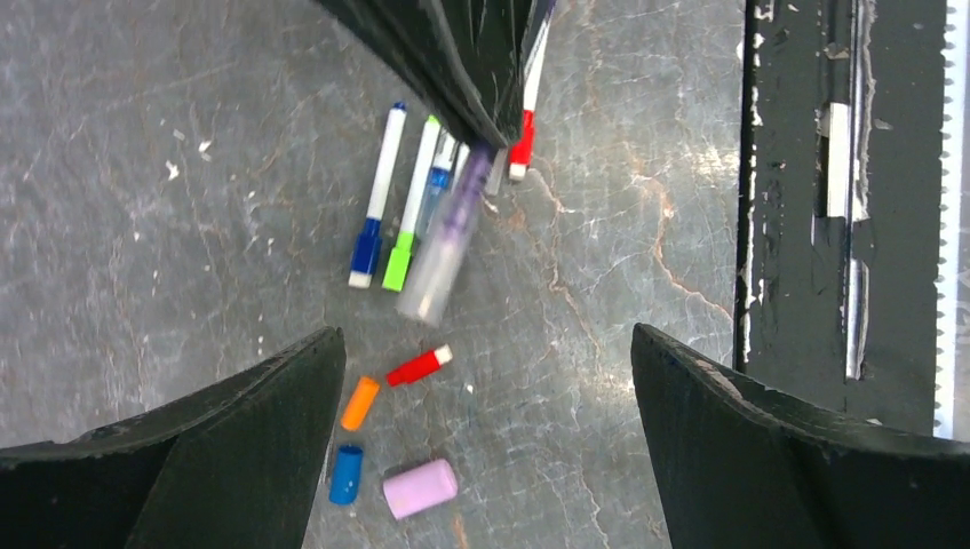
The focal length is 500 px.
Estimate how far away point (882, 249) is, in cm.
29.6
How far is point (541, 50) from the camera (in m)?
0.29
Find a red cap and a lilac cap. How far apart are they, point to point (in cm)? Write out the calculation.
Red cap: pixel (422, 366), depth ≈ 28.9 cm
Lilac cap: pixel (422, 486), depth ≈ 28.5 cm
Difference across the image ≈ 6.9 cm
Depth difference = 28.9 - 28.5 = 0.4 cm
Distance = √(difference across the image² + depth difference²) = √(6.9² + 0.4²) = 6.9 cm
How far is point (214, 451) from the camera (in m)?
0.08
